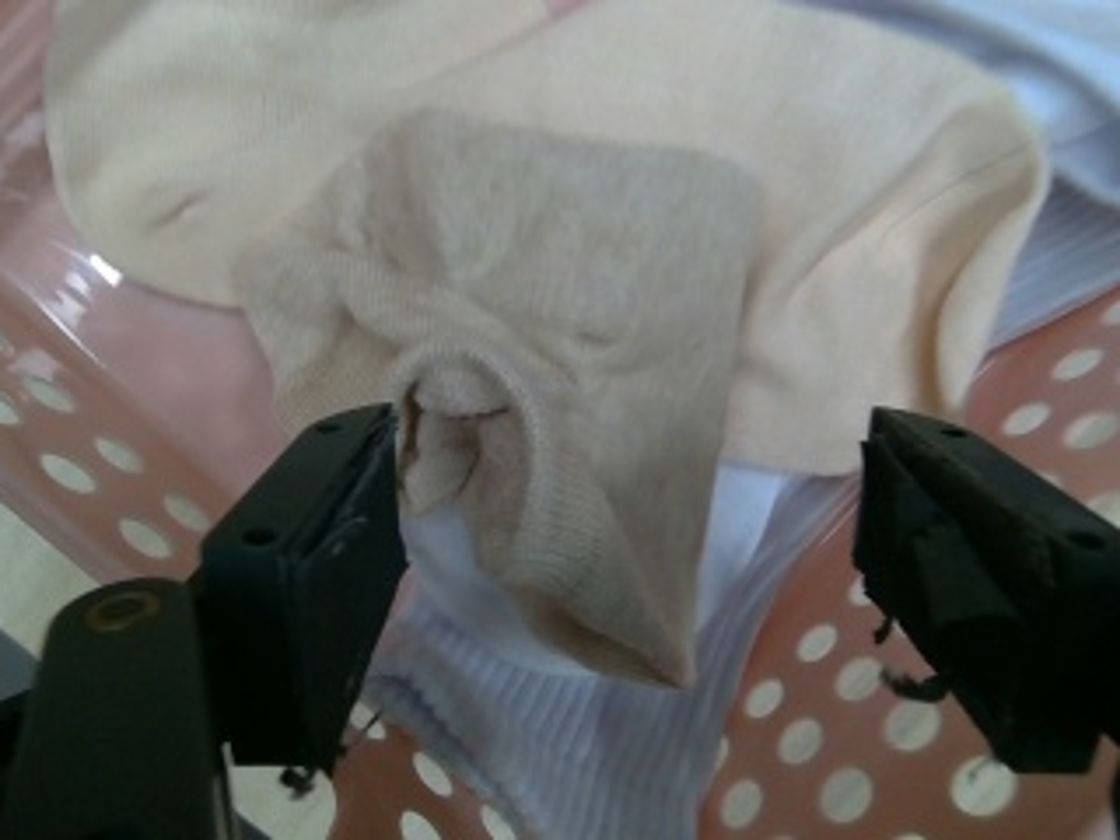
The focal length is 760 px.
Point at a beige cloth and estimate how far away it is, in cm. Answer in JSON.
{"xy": [498, 288], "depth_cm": 11.5}
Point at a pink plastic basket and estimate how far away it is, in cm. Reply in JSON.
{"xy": [82, 386], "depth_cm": 14.0}
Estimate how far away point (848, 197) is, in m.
0.137
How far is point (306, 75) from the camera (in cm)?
14.4
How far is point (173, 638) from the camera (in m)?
0.061
